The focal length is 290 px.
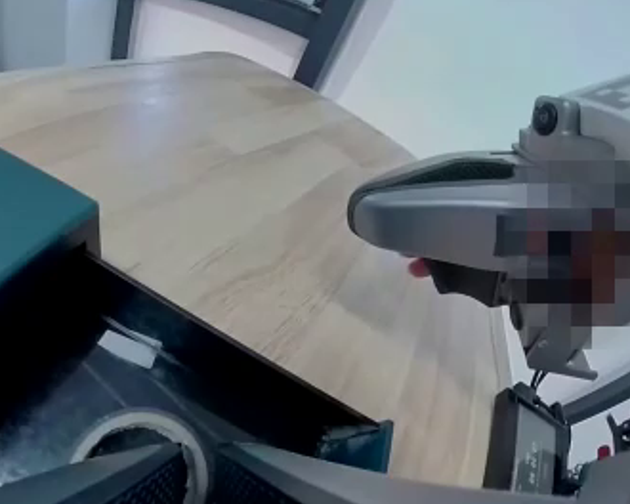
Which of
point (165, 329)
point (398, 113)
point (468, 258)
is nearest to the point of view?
point (165, 329)

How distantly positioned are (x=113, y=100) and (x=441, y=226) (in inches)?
14.40

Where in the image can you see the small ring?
(138, 440)

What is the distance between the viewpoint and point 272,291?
0.192 m

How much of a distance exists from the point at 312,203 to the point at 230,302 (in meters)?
0.162

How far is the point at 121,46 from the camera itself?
1057mm

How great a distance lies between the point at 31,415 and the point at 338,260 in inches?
9.41

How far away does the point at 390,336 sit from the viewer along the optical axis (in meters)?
0.226

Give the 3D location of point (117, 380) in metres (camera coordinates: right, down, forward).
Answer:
(-0.086, 0.057, 0.099)

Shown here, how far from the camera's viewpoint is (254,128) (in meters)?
0.372

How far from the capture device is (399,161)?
59.5 cm

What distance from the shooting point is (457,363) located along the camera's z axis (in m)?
0.255

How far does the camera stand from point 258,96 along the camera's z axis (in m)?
0.488

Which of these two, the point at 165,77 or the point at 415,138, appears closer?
the point at 165,77

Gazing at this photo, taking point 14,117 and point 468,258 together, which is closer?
point 468,258

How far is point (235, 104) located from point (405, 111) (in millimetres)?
775

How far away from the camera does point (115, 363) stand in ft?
0.337

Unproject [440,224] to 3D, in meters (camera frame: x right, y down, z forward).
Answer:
(0.054, -0.013, 0.132)
